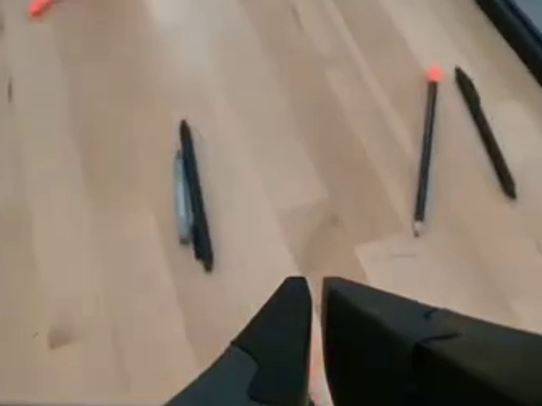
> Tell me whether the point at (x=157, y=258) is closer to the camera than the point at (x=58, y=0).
Yes
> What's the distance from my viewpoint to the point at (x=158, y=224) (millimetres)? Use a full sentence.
The camera sees the point at (x=158, y=224) at a depth of 416 mm.
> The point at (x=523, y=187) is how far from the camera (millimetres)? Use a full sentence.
The point at (x=523, y=187) sits 449 mm from the camera.
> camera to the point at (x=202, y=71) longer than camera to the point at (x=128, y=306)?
Yes
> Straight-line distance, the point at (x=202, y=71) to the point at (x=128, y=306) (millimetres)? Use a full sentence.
The segment joining the point at (x=202, y=71) and the point at (x=128, y=306) has a length of 238 mm.
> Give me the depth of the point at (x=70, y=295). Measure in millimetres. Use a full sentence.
The distance between the lens and the point at (x=70, y=295) is 384 mm.
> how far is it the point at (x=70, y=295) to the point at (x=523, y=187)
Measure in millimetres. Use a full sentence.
The 3D distance between the point at (x=70, y=295) and the point at (x=523, y=187) comes to 380 mm.
